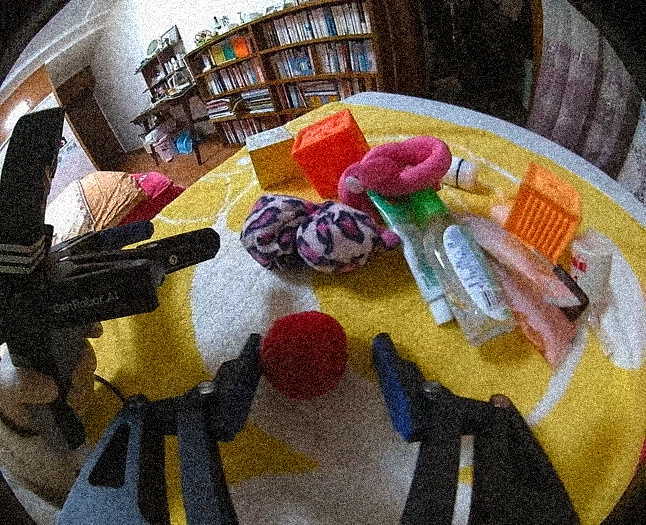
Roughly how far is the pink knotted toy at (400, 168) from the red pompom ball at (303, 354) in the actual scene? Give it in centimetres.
11.8
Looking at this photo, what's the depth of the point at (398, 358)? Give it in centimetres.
9.2
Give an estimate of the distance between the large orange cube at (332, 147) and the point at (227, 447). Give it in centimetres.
20.6
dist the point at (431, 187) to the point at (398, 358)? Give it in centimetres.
10.7
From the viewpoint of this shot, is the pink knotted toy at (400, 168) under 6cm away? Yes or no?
no
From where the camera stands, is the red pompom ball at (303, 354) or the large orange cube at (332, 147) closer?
red pompom ball
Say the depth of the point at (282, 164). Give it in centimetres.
21.9
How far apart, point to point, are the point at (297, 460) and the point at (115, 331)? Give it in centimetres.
17.9
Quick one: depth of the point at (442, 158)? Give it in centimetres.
12.5
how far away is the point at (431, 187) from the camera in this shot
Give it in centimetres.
13.8
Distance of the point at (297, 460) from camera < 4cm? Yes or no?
no
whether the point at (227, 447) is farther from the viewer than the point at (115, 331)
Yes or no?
no
